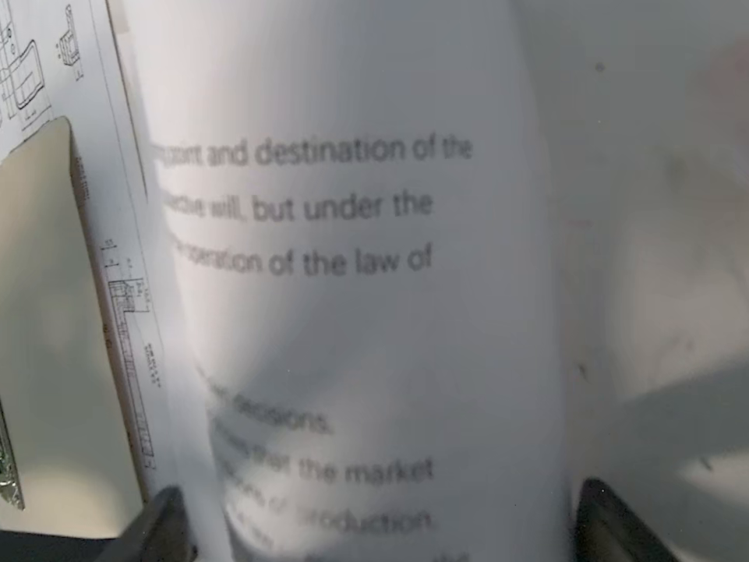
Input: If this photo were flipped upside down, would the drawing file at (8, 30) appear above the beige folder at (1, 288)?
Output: No
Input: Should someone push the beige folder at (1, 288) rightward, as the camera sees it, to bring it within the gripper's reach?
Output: Yes
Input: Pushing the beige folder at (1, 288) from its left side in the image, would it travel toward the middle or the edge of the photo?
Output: The middle
